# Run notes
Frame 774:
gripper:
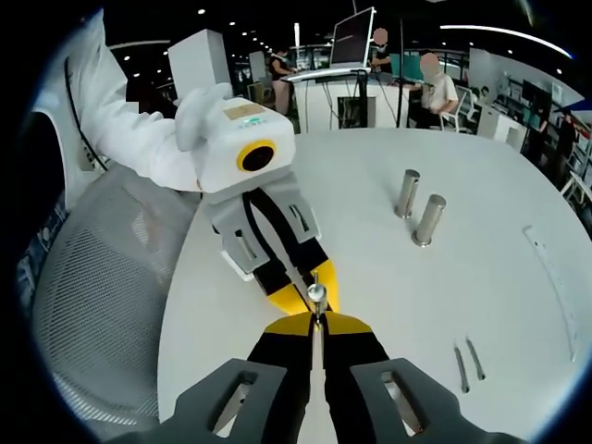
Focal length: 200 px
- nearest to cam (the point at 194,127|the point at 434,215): The point at 194,127.
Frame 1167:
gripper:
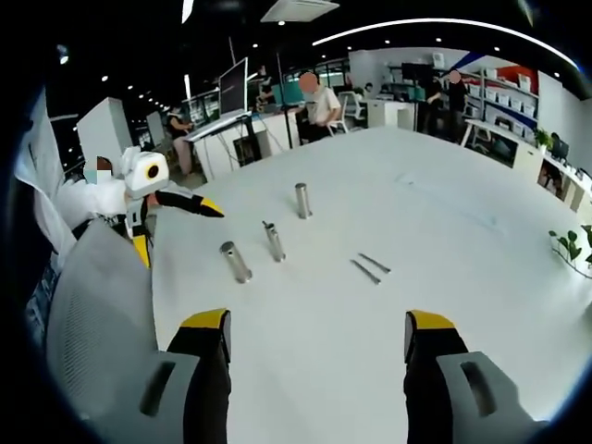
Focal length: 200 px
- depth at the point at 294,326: 0.20 meters.
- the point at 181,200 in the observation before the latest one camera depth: 0.29 meters.
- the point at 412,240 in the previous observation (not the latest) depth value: 0.22 meters.
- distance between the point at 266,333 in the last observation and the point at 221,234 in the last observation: 0.23 meters.
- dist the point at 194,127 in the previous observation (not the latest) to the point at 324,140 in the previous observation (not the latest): 0.40 meters.
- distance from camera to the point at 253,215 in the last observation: 0.39 meters.
